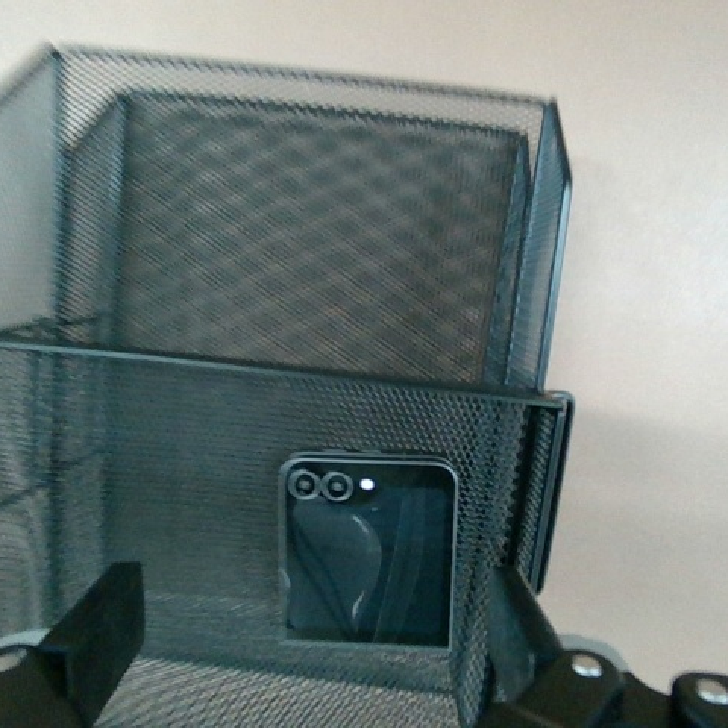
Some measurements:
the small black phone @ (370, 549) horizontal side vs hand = Right
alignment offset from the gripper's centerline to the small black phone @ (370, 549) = Right: 1.6 cm / down: 2.4 cm
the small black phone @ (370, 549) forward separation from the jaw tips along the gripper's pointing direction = 7.3 cm
